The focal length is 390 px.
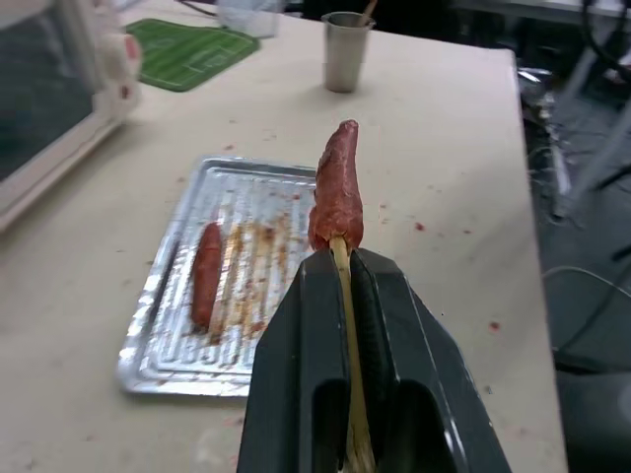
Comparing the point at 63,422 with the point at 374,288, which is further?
the point at 63,422

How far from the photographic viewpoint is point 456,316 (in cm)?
26.5

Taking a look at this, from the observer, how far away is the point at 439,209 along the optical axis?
34.8 cm

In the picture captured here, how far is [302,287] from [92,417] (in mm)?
197

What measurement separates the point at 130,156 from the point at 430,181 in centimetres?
29.6

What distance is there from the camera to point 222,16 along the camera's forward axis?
2.265 ft

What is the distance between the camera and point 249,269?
28.0cm

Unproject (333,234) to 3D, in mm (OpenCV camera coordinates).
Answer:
(6, -1, 107)

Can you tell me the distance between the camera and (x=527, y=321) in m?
0.27

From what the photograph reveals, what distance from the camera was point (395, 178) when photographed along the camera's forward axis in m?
0.38

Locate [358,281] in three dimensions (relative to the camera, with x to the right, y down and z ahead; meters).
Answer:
(0.010, 0.009, 0.081)

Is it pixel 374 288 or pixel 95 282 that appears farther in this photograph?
pixel 95 282

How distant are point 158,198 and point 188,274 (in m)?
0.10

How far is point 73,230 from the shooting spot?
30.6cm

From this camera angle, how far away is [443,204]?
0.35 meters

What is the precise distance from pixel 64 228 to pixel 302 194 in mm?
194

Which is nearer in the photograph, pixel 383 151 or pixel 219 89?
pixel 383 151

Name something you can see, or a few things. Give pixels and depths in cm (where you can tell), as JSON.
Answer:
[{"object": "cup", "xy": [345, 51], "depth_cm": 47.5}, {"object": "wooden skewer", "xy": [343, 295]}]
